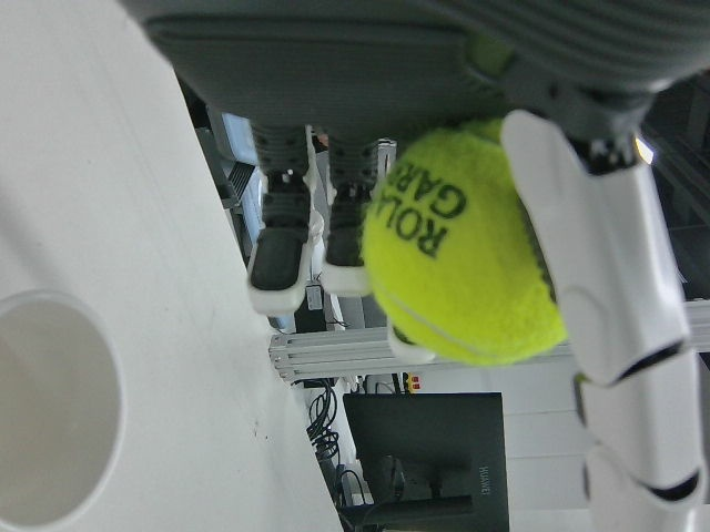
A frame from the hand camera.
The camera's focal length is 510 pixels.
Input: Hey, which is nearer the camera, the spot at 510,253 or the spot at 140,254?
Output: The spot at 510,253.
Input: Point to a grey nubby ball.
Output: Can't see any grey nubby ball.
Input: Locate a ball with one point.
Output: 460,249
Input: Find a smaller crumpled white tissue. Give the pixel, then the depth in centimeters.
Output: Not in the image.
